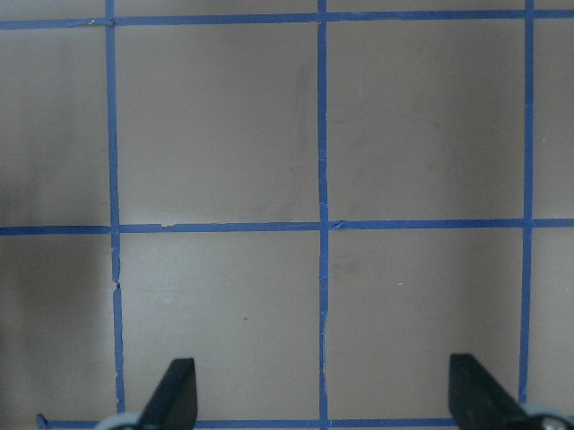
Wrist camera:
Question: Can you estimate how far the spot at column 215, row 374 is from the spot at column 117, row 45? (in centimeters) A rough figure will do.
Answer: 40

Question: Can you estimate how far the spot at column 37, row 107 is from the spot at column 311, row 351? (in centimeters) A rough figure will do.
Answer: 43

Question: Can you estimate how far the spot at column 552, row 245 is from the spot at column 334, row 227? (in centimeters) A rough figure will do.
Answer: 25

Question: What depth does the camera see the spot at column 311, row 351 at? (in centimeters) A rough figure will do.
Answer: 49

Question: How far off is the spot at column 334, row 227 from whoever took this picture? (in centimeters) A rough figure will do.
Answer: 48

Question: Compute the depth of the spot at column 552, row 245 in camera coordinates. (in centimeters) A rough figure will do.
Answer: 48

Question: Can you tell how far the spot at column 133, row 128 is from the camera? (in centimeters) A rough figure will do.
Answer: 48

